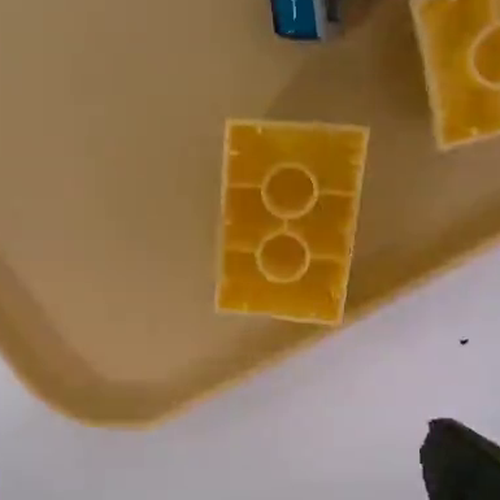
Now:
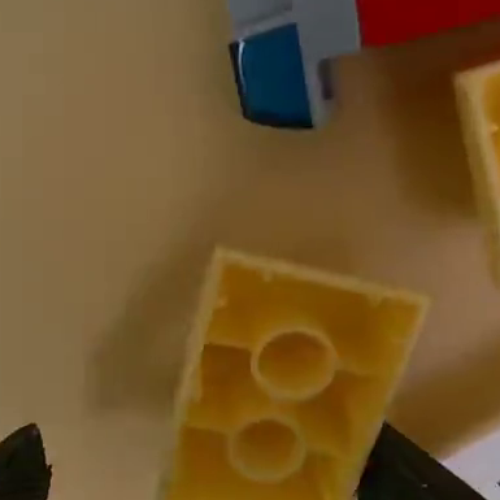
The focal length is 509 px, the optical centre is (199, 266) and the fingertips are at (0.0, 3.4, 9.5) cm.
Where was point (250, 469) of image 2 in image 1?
[274, 275]
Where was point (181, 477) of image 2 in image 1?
[229, 287]
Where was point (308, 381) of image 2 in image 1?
[303, 204]
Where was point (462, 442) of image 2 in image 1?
[425, 277]
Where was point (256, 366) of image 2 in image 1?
[265, 198]
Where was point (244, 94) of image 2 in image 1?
[275, 16]
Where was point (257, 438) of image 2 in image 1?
[272, 254]
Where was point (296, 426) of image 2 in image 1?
[300, 238]
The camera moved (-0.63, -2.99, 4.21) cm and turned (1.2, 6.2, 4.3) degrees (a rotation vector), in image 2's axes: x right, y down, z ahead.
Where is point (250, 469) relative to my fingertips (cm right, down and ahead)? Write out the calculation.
Same point in image 1: (274, 275)
Lens distortion: small
With the camera's turn undone = (274, 275) rotated by (-1.2, -6.2, -4.3) degrees = (219, 282)
Parallax in y = 282 - 469 = -187 px
Pixels from centre = 282 - 266 = 16 px
Depth = (focal length * move down - pixels from centre * move ahead) / parallax = (509 * (-2.99) - 16 * 4.21) / (-187) = (-1521.91 - 67.36) / (-187) = -1589.27 / (-187) = 8.5 cm
Right of the camera = (x - centre x) * depth / focal length = (250 - 199) * 8.5 / 509 = 0.9 cm
Down from the camera = (y - centre y) * depth / focal length = (469 - 266) * 8.5 / 509 = 3.4 cm
From the fingertips = (right, down, depth) - fingertips = (0.9, 3.4, 8.5) - (0.0, 3.4, 9.5) = (0.9, 0.0, -1.0) cm
Between the fingers? yes
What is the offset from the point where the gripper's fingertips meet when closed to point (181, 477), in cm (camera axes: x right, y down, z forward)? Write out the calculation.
Same point in image 1: (229, 287)
Lens distortion: small
With the camera's turn undone = (229, 287) rotated by (-1.2, -6.2, -4.3) degrees = (176, 297)
Parallax in y = 297 - 477 = -180 px
Pixels from centre = 297 - 266 = 31 px
Depth = (focal length * move down - pixels from centre * move ahead) / parallax = (509 * (-2.99) - 31 * 4.21) / (-180) = (-1521.91 - 130.51) / (-180) = -1652.42 / (-180) = 9.2 cm
Right of the camera = (x - centre x) * depth / focal length = (181 - 199) * 9.2 / 509 = -0.3 cm
Down from the camera = (y - centre y) * depth / focal length = (477 - 266) * 9.2 / 509 = 3.8 cm
From the fingertips = (right, down, depth) - fingertips = (-0.3, 3.8, 9.2) - (0.0, 3.4, 9.5) = (-0.3, 0.4, -0.3) cm
Between the fingers? yes
